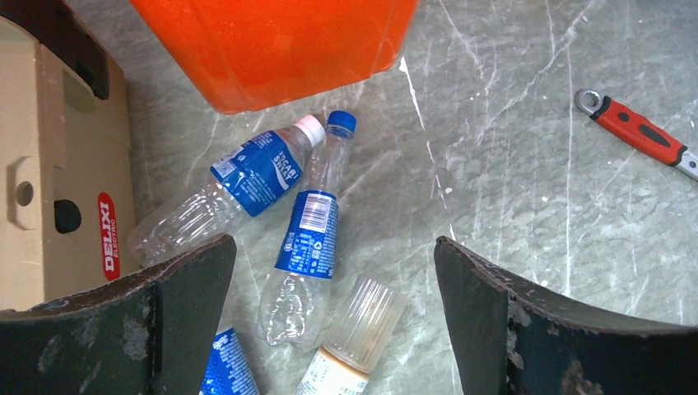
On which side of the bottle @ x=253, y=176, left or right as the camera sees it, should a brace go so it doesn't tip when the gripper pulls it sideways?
right
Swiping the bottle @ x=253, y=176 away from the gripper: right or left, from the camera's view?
left
